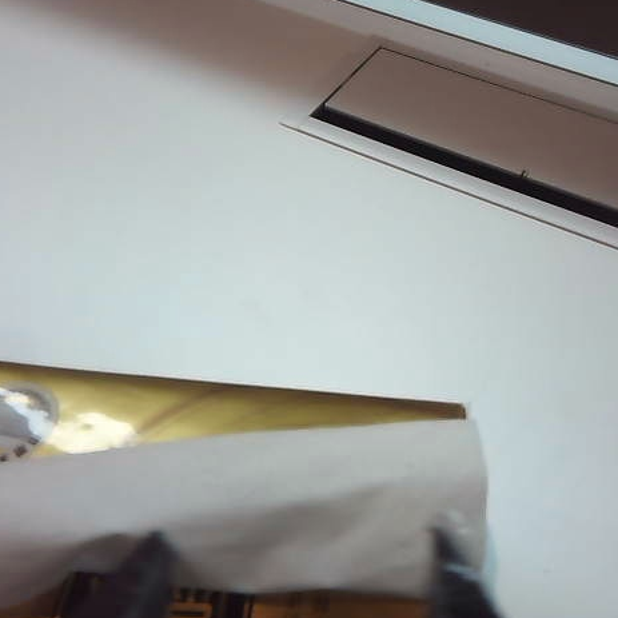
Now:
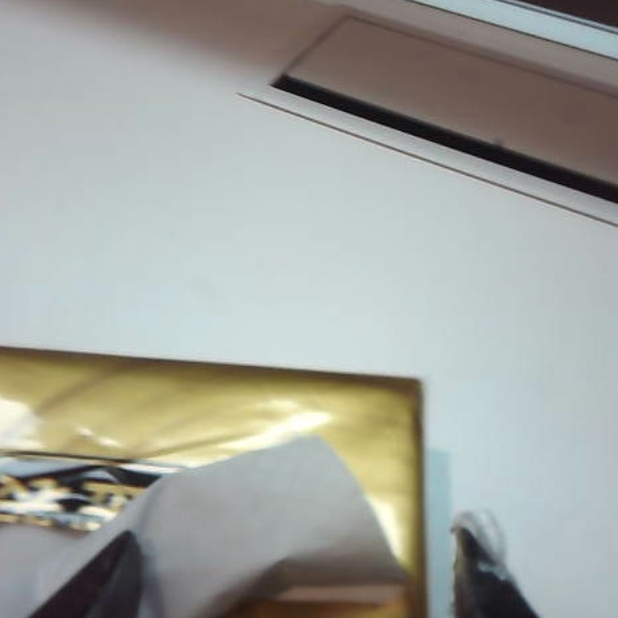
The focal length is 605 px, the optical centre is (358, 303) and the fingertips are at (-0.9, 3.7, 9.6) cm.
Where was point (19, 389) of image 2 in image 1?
[124, 410]
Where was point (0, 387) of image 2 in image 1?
[107, 409]
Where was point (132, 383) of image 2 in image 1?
[216, 405]
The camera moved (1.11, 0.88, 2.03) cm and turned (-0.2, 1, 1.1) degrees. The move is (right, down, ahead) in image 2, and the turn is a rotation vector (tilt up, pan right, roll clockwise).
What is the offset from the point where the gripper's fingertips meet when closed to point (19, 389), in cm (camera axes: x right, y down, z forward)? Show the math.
Same point in image 1: (124, 410)
Lens distortion: small
Corrected for the turn = (124, 410) rotated by (0.2, -1, -1.1) degrees = (114, 413)
Parallax in x = 114 − 19 = 95 px
Pixels from centre = 114 − 358 = -244 px
Depth = (focal length × move right − pixels from centre × move ahead) / parallax = (605 × 1.11 − (-244) × 2.03) / 95 = (671.55 − (-495.32)) / 95 = 1166.87 / 95 = 12.3 cm
Right of the camera = (x − centre x) × depth / focal length = (19 − 358) × 12.3 / 605 = -6.9 cm
Down from the camera = (y − centre y) × depth / focal length = (389 − 303) × 12.3 / 605 = 1.7 cm
From the fingertips = (right, down, depth) − fingertips = (-6.9, 1.7, 12.3) − (-0.9, 3.7, 9.6) = (-6.0, -2.0, 2.7) cm
Would the fingertips close on that exact spot? no
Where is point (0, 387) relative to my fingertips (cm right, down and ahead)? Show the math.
Same point in image 1: (107, 409)
Lens distortion: small
Corrected for the turn = (107, 409) rotated by (0.2, -1, -1.1) degrees = (97, 413)
Parallax in x = 97 − 0 = 97 px
Pixels from centre = 97 − 358 = -261 px
Depth = (focal length × move right − pixels from centre × move ahead) / parallax = (605 × 1.11 − (-261) × 2.03) / 97 = (671.55 − (-529.83)) / 97 = 1201.38 / 97 = 12.4 cm
Right of the camera = (x − centre x) × depth / focal length = (0 − 358) × 12.4 / 605 = -7.3 cm
Down from the camera = (y − centre y) × depth / focal length = (387 − 303) × 12.4 / 605 = 1.7 cm
From the fingertips = (right, down, depth) − fingertips = (-7.3, 1.7, 12.4) − (-0.9, 3.7, 9.6) = (-6.4, -2.0, 2.8) cm
Would the fingertips close on that exact spot? no
